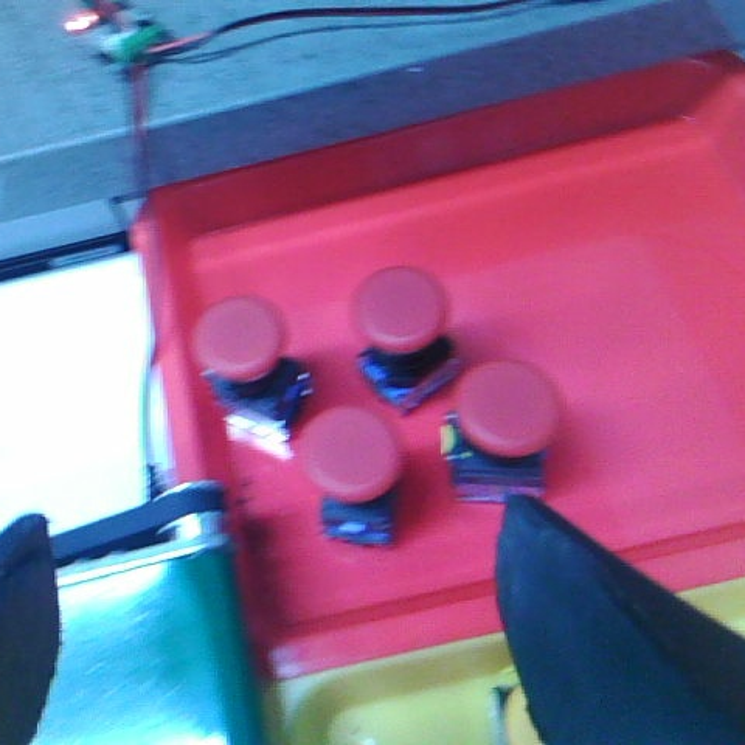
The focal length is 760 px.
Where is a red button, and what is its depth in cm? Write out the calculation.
Pixel: (351, 453)
Edges: (315, 417), (387, 489)
Size in pixels = sqrt((387 - 315)**2 + (489 - 417)**2) = 102 px
Actual size ~ 3.7 cm
Distance = focal length * actual size / size in pixels = 760 * 3.7 / 102 = 27.6 cm
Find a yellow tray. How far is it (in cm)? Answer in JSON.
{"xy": [422, 697], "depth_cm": 30.7}
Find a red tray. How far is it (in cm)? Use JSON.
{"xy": [589, 218], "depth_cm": 39.6}
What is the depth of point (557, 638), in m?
0.10
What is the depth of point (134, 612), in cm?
26.9
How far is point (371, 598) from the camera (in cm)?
32.5
